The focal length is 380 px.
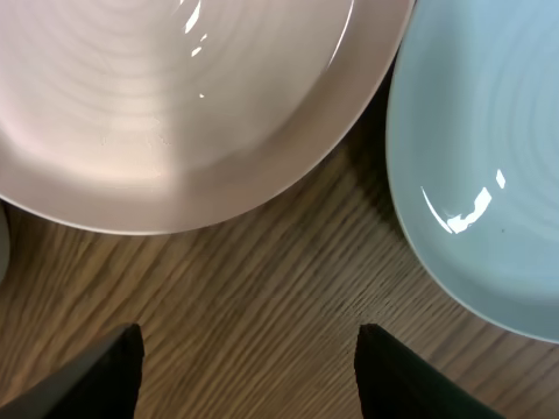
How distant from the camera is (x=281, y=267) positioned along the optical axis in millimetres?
168

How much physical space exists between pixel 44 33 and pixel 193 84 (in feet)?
0.188

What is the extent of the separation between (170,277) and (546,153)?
16.0 centimetres

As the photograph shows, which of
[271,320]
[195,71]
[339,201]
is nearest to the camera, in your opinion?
[195,71]

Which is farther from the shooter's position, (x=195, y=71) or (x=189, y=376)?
(x=189, y=376)

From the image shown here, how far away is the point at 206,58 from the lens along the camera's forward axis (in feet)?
0.443

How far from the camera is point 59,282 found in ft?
0.553

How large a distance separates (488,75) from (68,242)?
0.593ft

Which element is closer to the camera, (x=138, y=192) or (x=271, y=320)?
(x=138, y=192)

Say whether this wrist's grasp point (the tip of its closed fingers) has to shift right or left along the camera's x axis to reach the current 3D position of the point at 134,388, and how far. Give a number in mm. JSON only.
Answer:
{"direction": "left", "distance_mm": 26}

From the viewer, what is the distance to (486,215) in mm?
160

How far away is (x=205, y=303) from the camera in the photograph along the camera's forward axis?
0.174 meters

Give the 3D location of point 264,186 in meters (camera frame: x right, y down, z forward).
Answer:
(-0.006, -0.008, 0.139)

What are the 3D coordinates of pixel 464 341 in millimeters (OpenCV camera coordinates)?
(85, 62, 184)

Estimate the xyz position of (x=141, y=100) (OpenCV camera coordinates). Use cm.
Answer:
(-5.3, -4.2, 13.9)

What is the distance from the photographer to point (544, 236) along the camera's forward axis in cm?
16.4

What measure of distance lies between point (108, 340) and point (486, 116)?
145 millimetres

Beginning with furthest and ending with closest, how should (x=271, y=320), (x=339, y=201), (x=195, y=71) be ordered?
(x=271, y=320) → (x=339, y=201) → (x=195, y=71)

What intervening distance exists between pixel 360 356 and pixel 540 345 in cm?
13.8

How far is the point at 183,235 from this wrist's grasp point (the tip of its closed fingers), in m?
0.078

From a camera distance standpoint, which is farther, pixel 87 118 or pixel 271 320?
pixel 271 320

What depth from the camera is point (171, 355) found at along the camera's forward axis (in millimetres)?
185

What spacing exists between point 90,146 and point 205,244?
0.063 meters

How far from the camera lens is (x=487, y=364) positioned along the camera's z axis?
19.0 centimetres

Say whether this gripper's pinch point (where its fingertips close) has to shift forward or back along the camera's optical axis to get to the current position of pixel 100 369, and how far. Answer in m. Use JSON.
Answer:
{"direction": "back", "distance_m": 0.025}

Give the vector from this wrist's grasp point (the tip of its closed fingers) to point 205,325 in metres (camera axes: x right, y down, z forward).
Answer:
(-0.026, 0.021, 0.084)

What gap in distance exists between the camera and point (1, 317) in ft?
0.575
